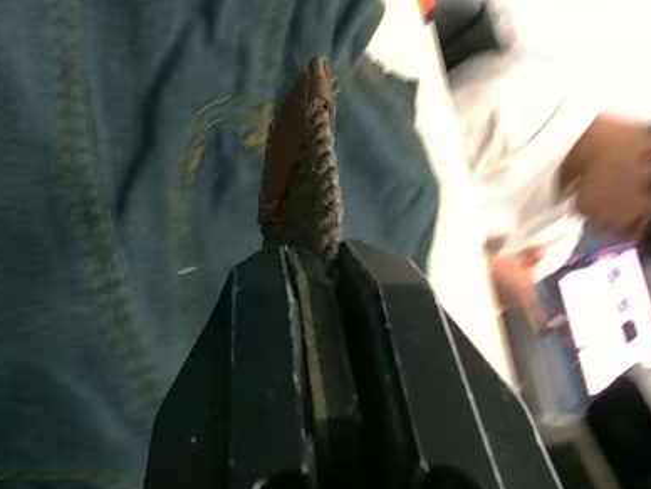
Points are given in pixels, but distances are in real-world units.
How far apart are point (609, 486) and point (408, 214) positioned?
0.786 feet

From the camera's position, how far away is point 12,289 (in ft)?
0.417

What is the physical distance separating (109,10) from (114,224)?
0.054 meters

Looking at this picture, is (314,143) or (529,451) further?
(314,143)

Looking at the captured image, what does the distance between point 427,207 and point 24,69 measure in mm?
340

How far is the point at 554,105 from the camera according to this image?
1073 millimetres

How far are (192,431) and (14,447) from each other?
7.5 centimetres

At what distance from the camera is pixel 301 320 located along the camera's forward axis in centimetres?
7.1

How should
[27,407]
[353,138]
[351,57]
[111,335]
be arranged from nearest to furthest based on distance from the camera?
[27,407]
[111,335]
[351,57]
[353,138]

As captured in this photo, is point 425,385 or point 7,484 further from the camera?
point 7,484

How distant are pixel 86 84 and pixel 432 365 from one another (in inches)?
4.75

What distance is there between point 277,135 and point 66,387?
6.9cm

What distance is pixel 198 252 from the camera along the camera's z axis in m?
0.182

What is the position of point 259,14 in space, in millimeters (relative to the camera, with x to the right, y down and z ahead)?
(-22, -75, 214)

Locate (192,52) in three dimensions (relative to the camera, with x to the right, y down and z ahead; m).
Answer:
(-0.039, -0.055, 0.187)

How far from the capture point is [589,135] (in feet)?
3.794

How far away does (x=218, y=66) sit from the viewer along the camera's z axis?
0.646 feet

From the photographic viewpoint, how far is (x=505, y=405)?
63mm

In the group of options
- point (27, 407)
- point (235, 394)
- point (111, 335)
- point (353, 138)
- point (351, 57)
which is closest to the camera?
point (235, 394)

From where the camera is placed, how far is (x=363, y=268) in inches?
3.00

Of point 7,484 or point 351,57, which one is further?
point 351,57

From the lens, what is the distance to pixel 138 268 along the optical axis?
0.161 meters

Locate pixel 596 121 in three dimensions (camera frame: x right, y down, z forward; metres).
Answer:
(0.466, -0.212, 1.165)
